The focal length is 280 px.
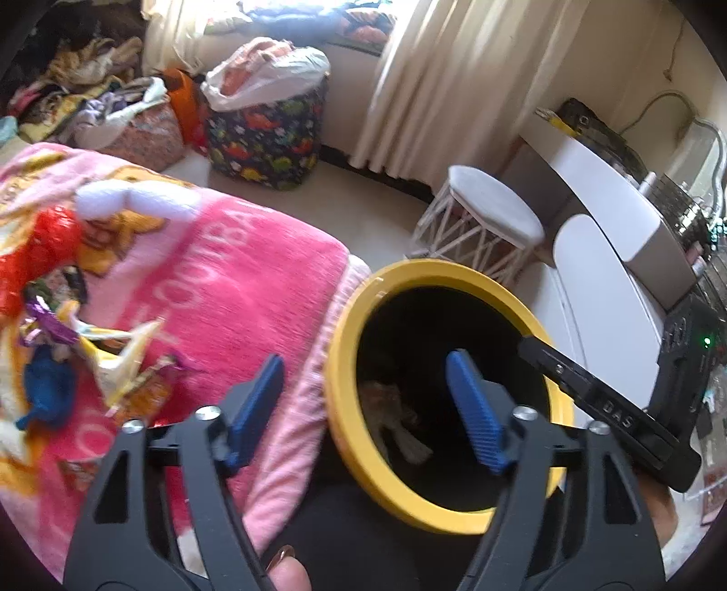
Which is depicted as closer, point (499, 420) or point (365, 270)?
point (499, 420)

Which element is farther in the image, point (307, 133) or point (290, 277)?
point (307, 133)

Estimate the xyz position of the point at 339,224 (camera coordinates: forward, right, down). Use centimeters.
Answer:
(113.2, -10.0, -26.8)

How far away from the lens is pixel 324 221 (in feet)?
3.661

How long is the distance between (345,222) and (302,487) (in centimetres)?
107.3

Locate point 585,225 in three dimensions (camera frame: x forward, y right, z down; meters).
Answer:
(0.539, 0.573, -0.165)

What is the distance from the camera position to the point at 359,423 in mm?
169

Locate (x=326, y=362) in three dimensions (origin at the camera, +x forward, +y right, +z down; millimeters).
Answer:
(197, -26, 53)

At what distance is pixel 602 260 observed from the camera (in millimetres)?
461

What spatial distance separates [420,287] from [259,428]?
0.233 meters

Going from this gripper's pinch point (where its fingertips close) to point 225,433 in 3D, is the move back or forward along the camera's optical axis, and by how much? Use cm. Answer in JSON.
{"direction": "back", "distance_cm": 6.5}

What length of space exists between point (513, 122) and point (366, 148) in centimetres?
69.0

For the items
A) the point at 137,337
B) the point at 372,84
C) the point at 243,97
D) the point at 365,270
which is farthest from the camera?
the point at 372,84

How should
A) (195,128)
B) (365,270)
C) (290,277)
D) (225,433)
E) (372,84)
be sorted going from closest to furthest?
(225,433) < (290,277) < (365,270) < (372,84) < (195,128)

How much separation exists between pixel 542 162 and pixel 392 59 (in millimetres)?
845

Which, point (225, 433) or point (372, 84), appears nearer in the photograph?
point (225, 433)

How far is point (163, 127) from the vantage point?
0.892 m

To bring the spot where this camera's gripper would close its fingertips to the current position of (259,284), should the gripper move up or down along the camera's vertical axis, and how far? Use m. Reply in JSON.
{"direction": "up", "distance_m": 0.039}

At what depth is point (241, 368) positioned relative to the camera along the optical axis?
0.627ft

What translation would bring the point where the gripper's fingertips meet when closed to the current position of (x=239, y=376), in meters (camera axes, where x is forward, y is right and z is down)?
(0.057, -0.092, 0.030)

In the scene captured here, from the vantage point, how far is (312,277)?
0.893ft

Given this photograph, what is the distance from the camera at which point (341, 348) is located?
0.198 meters

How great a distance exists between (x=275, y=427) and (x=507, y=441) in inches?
6.65

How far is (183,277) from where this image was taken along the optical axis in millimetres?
218

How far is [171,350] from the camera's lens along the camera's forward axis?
0.175 meters

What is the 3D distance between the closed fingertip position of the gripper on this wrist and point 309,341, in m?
0.115
